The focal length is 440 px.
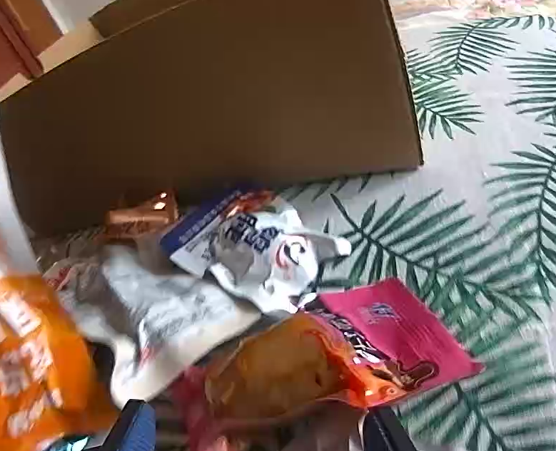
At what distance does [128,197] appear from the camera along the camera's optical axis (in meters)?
0.282

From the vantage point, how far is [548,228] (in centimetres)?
17.5

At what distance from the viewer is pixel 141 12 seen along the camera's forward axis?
0.409 meters

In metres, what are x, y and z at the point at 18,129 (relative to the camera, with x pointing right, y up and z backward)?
(-0.165, 0.068, -0.245)

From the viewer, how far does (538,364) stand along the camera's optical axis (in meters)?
0.134

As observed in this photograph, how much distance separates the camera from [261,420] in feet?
0.465

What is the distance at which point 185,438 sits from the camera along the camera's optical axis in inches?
6.36

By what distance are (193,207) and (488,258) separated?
0.181 metres

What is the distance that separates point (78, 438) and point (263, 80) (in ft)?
0.621

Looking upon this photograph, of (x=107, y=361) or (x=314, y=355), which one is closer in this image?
(x=314, y=355)

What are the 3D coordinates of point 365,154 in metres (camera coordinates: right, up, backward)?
(0.046, 0.039, -0.231)

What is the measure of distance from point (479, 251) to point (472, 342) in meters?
0.047

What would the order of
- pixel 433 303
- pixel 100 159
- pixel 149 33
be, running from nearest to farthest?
pixel 433 303 < pixel 149 33 < pixel 100 159

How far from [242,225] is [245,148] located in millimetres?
50

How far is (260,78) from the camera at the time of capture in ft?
0.681

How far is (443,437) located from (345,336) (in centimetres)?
5.0

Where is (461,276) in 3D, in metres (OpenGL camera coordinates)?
(0.078, -0.019, -0.174)

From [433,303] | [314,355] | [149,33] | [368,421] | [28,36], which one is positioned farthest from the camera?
[28,36]

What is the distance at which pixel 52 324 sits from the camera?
0.537ft

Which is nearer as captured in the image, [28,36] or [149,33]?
[149,33]

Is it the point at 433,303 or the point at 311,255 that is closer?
the point at 433,303

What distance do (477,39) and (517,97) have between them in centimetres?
10.9

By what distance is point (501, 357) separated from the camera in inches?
5.58
